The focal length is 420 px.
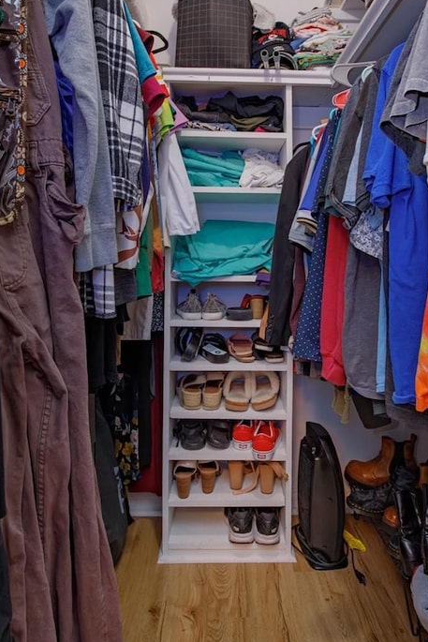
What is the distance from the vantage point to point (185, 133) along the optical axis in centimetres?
156

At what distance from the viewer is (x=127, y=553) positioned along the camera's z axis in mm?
1771

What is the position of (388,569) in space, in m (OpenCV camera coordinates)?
(0.65, 0.91, 1.64)

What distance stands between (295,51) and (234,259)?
0.85m

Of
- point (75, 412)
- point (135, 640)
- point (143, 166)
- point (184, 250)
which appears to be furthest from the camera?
point (184, 250)

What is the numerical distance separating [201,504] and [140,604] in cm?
36

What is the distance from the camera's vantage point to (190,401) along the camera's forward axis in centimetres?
172

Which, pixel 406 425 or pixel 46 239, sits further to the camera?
pixel 406 425

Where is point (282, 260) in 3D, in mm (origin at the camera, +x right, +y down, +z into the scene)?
(239, -215, 1447)

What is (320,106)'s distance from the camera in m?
1.79

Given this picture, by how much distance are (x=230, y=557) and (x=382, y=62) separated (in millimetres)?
1740

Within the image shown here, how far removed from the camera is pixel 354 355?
98 centimetres

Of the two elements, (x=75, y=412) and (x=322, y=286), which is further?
(x=322, y=286)

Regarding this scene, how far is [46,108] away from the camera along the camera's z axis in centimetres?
68

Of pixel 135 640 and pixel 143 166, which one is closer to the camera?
pixel 143 166

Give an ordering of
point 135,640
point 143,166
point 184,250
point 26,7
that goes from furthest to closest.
1. point 184,250
2. point 135,640
3. point 143,166
4. point 26,7

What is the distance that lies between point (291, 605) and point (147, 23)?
2.25 meters

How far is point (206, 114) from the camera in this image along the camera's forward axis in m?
1.61

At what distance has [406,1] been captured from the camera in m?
0.93

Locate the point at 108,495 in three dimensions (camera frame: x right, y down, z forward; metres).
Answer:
(-0.31, 0.51, 1.35)

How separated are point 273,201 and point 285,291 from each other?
1.67 feet

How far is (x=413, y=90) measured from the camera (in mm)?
644

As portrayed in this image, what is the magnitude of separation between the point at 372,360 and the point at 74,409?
634 mm
